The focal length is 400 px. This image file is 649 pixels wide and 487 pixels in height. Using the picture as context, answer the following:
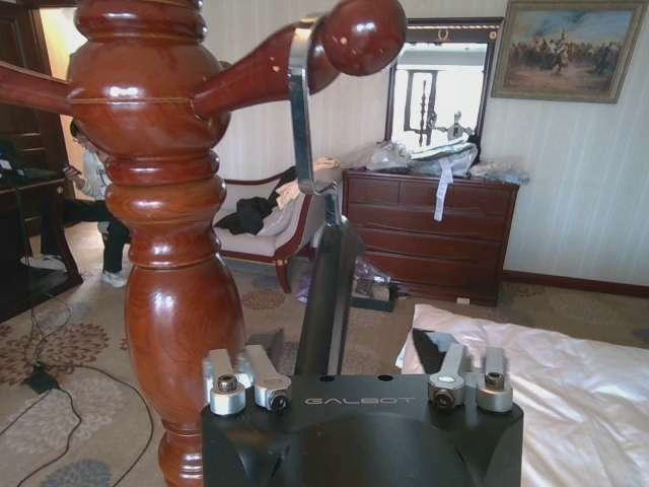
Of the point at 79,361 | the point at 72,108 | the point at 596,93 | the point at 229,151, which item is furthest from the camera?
the point at 229,151

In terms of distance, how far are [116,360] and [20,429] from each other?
0.519m

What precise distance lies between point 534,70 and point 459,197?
1.050 m

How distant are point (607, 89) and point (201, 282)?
10.972 feet

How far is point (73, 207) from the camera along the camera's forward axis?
3041mm

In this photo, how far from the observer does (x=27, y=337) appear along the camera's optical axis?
2320mm

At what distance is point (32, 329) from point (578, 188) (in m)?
3.819

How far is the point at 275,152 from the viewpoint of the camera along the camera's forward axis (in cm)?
343.0

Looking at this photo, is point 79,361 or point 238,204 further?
point 238,204

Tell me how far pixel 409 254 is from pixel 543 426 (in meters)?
1.980

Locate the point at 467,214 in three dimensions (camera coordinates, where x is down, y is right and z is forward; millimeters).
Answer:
(-234, 970, 2730)

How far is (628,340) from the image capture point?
8.268 feet

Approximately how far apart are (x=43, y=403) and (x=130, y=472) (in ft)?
2.181

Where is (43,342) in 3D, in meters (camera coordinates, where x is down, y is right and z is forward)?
(0.540, -1.631, 2.282)

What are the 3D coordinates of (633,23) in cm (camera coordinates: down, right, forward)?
(-144.5, 197.3, 255.4)

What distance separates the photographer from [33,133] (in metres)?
3.713

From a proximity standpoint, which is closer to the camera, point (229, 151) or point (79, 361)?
point (79, 361)

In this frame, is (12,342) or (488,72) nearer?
(12,342)

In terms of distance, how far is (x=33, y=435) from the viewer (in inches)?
65.67

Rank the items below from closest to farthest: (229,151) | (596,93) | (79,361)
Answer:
(79,361), (596,93), (229,151)

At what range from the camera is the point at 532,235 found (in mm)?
3145

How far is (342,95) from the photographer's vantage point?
312.9 cm

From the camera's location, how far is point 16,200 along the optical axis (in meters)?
2.468
